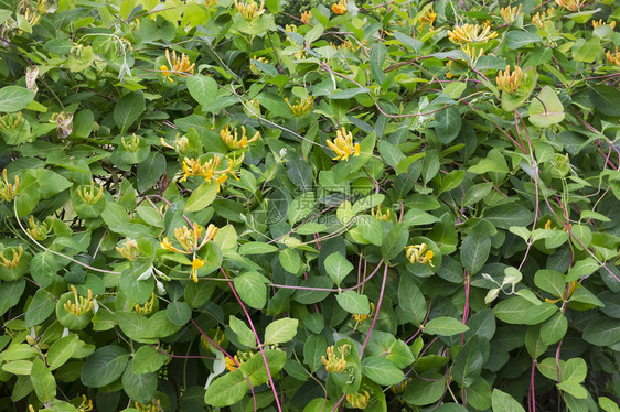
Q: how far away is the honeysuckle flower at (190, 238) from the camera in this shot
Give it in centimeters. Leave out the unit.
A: 93.6
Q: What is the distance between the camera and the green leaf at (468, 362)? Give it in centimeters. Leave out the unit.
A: 101.4
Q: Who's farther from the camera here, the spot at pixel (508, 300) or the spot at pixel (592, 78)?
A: spot at pixel (592, 78)
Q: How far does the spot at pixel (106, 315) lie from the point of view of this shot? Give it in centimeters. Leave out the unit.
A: 102.4
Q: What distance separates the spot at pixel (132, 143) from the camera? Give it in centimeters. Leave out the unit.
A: 116.5
